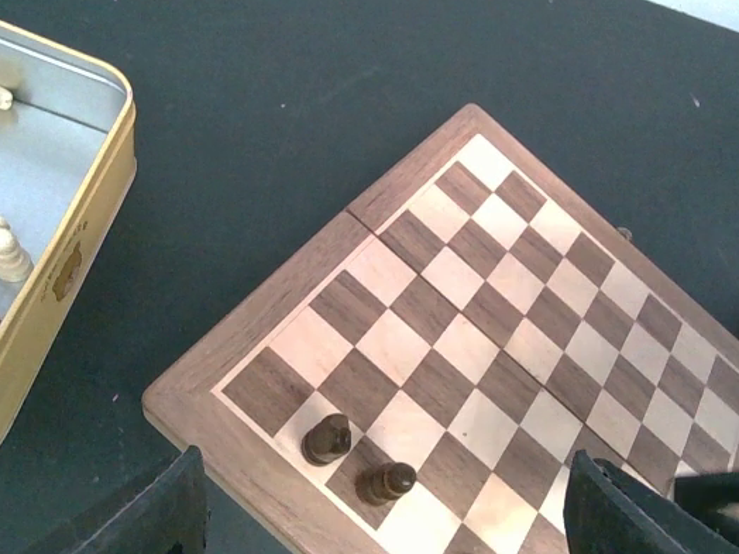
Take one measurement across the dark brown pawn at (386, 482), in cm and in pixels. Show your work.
Actual size ≈ 1.4 cm
Edge pixels: (379, 467), (394, 499)
Size in the image = √((394 - 379)² + (499 - 467)²) = 35 px
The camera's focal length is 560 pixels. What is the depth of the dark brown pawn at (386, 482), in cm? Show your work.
Distance from the camera = focal length × actual size / size in the image = 560 × 1.4 / 35 = 22.4 cm
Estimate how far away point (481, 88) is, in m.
0.429
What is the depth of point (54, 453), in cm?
23.0
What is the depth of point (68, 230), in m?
0.222
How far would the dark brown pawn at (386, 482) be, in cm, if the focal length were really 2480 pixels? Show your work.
Distance from the camera = focal length × actual size / size in the image = 2480 × 1.4 / 35 = 99.2 cm
